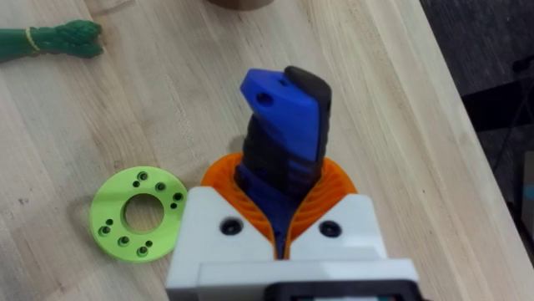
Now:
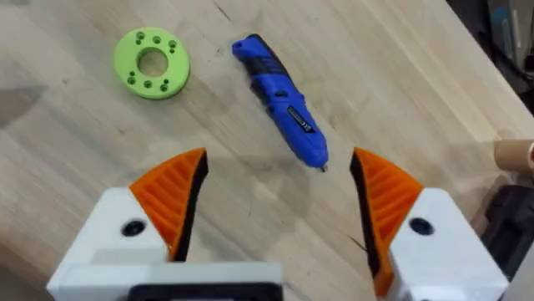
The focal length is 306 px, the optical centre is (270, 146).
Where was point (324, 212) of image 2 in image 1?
out of view
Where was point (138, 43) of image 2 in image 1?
[135, 184]
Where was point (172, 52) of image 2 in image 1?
[173, 207]
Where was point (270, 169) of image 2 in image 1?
out of view
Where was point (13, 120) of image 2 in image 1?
out of view
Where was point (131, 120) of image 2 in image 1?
[83, 275]
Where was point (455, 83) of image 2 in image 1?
out of view
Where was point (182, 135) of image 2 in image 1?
out of view
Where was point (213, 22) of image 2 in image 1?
hidden
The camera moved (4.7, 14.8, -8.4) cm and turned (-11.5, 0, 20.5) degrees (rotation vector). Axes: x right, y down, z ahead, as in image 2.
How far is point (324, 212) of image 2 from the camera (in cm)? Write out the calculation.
Match in image 1: out of view, so can't triangulate
Depth ~ 46.6 cm
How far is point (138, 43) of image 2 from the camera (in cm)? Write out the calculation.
Match in image 1: (135, 184)
Lens distortion: small
Without the rotation = (135, 184) rotated by (11.5, 0, -20.5) degrees = (148, 168)
Shift in y = 168 - 43 = 125 px
Pixels from centre = 168 - 146 = 22 px
Depth = (focal length * move down - pixels from centre * move ahead) / shift = (306 * 14.8 - 22 * (-8.4)) / 125 = (4528.8 - (-184.8)) / 125 = 4713.6 / 125 = 37.7 cm
